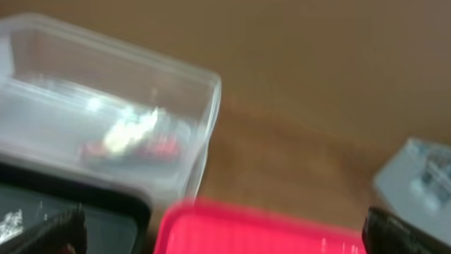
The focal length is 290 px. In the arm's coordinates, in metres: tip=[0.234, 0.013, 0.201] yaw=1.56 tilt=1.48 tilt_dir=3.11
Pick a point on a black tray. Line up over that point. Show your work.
Black tray: pixel (5, 184)
Going straight down, the gripper lands: below the image
Gap right in the image ≈ -0.180 m
Gap up in the image ≈ 0.157 m
Image right, in the arm's axes = (cos(yaw), sin(yaw)) = (cos(1.56), sin(1.56)) = (0.011, 1.000)
Image up, in the arm's axes = (-sin(yaw), cos(yaw)) = (-1.000, 0.011)
Move = gap right · image right + gap up · image up = -0.180 · (0.011, 1.000) + 0.157 · (-1.000, 0.011) = (-0.159, -0.178) m
New position = tip + move = (0.234, 0.013) + (-0.159, -0.178) = (0.075, -0.165) m
Length of the move = √((-0.159)² + (-0.178)²) = 0.239 m
Lined up already (within 0.02 m)? 0.239 ≥ 0.02, so no
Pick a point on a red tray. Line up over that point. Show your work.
Red tray: pixel (221, 242)
Going straight down, the gripper lands: below the image
Gap right in the image ≈ 0.063 m
Gap up in the image ≈ 0.148 m
Image right, in the arm's axes = (cos(yaw), sin(yaw)) = (cos(1.56), sin(1.56)) = (0.011, 1.000)
Image up, in the arm's axes = (-sin(yaw), cos(yaw)) = (-1.000, 0.011)
Move = gap right · image right + gap up · image up = 0.063 · (0.011, 1.000) + 0.148 · (-1.000, 0.011) = (-0.147, 0.065) m
New position = tip + move = (0.234, 0.013) + (-0.147, 0.065) = (0.087, 0.078) m
Length of the move = √((-0.147)² + 0.065²) = 0.161 m
Lined up already (within 0.02 m)? 0.161 ≥ 0.02, so no
